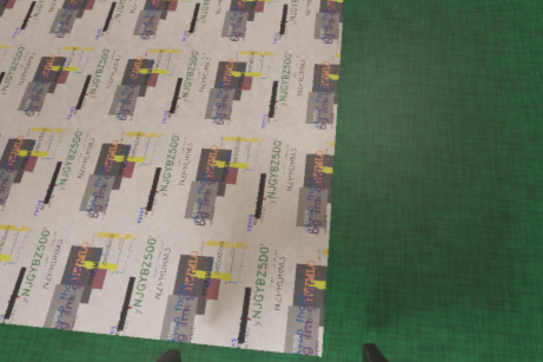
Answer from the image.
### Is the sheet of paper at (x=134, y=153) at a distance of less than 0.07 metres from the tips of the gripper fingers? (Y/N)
N.

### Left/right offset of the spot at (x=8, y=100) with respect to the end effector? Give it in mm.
150 millimetres left.

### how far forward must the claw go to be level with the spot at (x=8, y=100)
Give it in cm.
8.3 centimetres.

